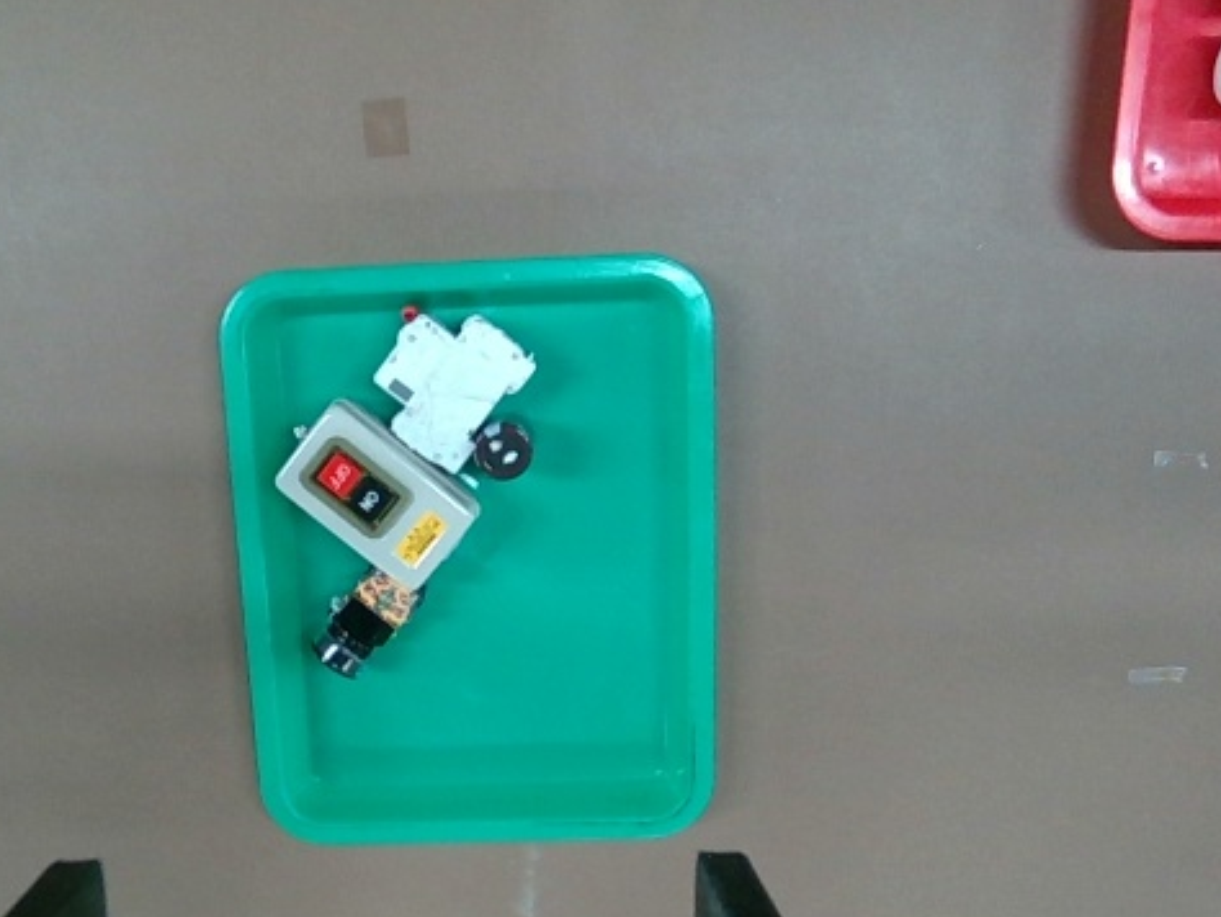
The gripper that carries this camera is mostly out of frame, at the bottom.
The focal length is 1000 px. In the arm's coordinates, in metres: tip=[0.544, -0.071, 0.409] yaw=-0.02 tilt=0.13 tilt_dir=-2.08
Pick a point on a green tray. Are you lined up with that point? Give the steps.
Green tray: pixel (539, 707)
Going straight down, the gripper lands at: (493, 474)
Offset right in the picture: about 0.023 m
Offset up in the picture: about -0.151 m
Picture right, in the arm's axes = (cos(yaw), sin(yaw)) = (cos(-0.02), sin(-0.02)) = (1.000, -0.020)
Picture up, in the arm's axes = (-sin(yaw), cos(yaw)) = (0.020, 1.000)
Move = offset right * picture right + offset up * picture up = 0.023 * (1.000, -0.020) + (-0.151) * (0.020, 1.000) = (0.020, -0.151) m
Target = tip + move = (0.544, -0.071) + (0.020, -0.151) = (0.564, -0.222) m
Length of the move = sqrt(0.020^2 + (-0.151)^2) = 0.152 m
Lined up (within 0.02 m)? 0.152 >= 0.02, so no
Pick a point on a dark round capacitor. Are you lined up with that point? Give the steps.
Dark round capacitor: pixel (503, 454)
Going straight down, the gripper lands at: (493, 474)
Offset right in the picture: about 0.006 m
Offset up in the picture: about 0.009 m
Picture right, in the arm's axes = (cos(yaw), sin(yaw)) = (cos(-0.02), sin(-0.02)) = (1.000, -0.020)
Picture up, in the arm's axes = (-sin(yaw), cos(yaw)) = (0.020, 1.000)
Move = offset right * picture right + offset up * picture up = 0.006 * (1.000, -0.020) + 0.009 * (0.020, 1.000) = (0.006, 0.009) m
Target = tip + move = (0.544, -0.071) + (0.006, 0.009) = (0.550, -0.062) m
Length of the move = sqrt(0.006^2 + 0.009^2) = 0.011 m
Lined up (within 0.02 m)? 0.011 < 0.02, so yes
